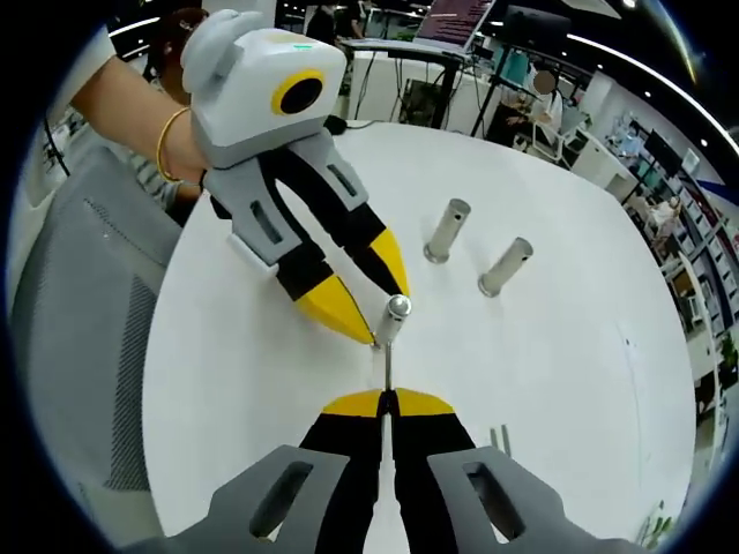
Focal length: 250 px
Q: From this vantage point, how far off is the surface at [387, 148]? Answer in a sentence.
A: From the lens, the surface at [387, 148] is about 339mm away.
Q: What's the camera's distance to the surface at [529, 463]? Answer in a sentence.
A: The camera is separated from the surface at [529, 463] by 135mm.
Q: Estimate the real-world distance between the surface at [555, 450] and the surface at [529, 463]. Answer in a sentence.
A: The estimated distance from the surface at [529, 463] to the surface at [555, 450] is 36mm.
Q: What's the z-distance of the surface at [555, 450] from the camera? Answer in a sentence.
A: The surface at [555, 450] is at a depth of 140mm.
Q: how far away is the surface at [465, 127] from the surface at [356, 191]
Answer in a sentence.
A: The surface at [465, 127] lies at a distance from the surface at [356, 191] of about 1992mm.
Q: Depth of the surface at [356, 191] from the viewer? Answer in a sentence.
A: The surface at [356, 191] appears at a camera distance of 145mm.
